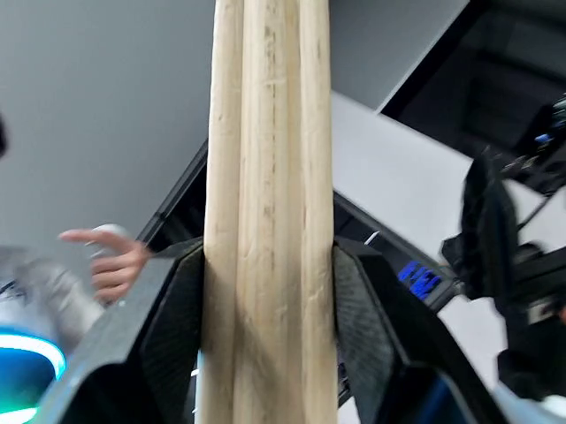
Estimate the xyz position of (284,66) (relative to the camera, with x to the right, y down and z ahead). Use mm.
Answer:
(3, -58, 97)

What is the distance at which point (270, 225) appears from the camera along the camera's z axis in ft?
0.280

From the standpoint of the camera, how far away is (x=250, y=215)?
0.087 meters

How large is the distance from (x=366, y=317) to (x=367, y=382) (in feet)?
0.049

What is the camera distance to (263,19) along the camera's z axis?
0.098 m

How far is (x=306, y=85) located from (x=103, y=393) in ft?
0.347

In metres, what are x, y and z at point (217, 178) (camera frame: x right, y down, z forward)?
(-0.020, -0.017, 0.091)

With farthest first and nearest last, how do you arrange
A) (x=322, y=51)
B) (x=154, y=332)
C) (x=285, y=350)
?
1. (x=322, y=51)
2. (x=285, y=350)
3. (x=154, y=332)

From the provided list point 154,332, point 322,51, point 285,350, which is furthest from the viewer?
point 322,51

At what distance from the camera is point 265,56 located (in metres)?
0.097

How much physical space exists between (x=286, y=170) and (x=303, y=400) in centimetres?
7.1

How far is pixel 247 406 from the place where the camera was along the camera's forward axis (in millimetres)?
77

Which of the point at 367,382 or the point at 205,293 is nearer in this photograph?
the point at 367,382

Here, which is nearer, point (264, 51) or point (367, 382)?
point (367, 382)

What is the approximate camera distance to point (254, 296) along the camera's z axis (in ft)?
0.265

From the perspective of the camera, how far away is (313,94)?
9.7 cm

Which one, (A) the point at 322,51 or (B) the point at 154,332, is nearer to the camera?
(B) the point at 154,332

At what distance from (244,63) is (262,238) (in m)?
0.066

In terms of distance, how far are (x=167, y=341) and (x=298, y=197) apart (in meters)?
0.056

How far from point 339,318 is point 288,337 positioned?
0.64 inches

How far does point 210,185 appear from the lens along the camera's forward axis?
0.091 meters

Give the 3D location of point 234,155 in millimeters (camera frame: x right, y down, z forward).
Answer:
(-14, -25, 93)

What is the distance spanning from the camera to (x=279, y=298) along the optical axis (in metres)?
0.081
